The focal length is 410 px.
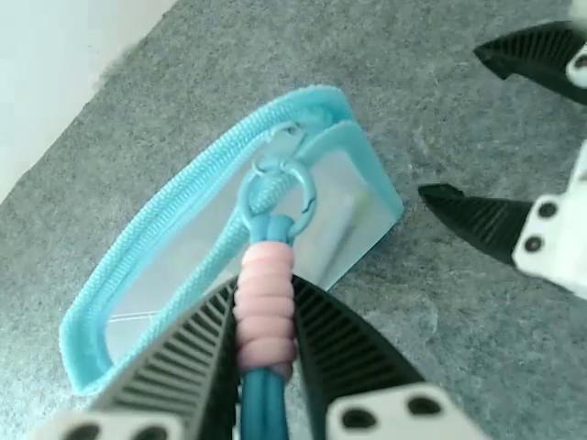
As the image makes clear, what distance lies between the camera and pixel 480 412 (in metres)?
0.277

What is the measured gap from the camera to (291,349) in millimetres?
105

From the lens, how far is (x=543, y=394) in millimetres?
268

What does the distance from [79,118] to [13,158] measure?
0.088 metres

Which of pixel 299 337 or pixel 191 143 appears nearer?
pixel 299 337

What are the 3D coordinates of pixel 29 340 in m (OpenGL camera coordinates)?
(-0.253, -0.113, -0.399)

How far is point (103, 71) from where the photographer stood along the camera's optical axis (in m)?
0.420

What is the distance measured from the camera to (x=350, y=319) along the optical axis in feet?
0.343

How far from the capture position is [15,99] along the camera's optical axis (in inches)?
15.45

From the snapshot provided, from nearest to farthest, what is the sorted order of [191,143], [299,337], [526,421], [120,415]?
[120,415] → [299,337] → [526,421] → [191,143]

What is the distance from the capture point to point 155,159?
0.385m

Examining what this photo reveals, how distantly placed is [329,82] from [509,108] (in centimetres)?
13.6

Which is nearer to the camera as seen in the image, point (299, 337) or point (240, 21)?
point (299, 337)

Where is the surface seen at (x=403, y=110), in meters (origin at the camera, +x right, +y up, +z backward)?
(0.084, 0.086, -0.319)

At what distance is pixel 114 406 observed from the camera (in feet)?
0.255

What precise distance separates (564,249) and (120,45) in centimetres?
43.1

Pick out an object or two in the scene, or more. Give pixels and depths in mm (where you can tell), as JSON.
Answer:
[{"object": "pouch", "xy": [175, 276]}, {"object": "slider", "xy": [286, 137]}, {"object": "ring", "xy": [277, 188]}, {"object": "teal cord", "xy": [272, 230]}, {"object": "grey table", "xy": [477, 368], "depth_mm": 281}]

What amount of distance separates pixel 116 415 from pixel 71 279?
36.9 centimetres
